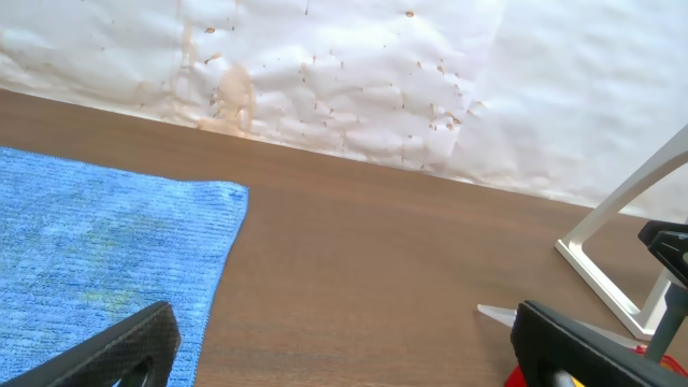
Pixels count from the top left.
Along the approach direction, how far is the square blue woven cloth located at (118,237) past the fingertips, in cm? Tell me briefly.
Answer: Approximately 19.9 cm.
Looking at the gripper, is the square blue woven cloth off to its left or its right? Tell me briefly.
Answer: Left, I think.
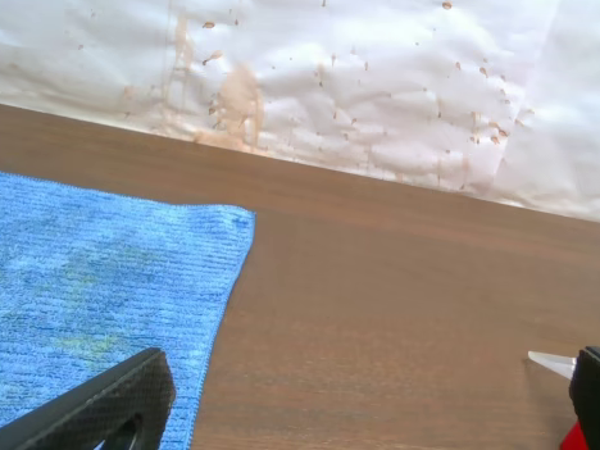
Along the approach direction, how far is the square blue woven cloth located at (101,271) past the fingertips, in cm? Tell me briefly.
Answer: Approximately 19.9 cm.
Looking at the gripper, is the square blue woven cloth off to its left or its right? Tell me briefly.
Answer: Left, I think.
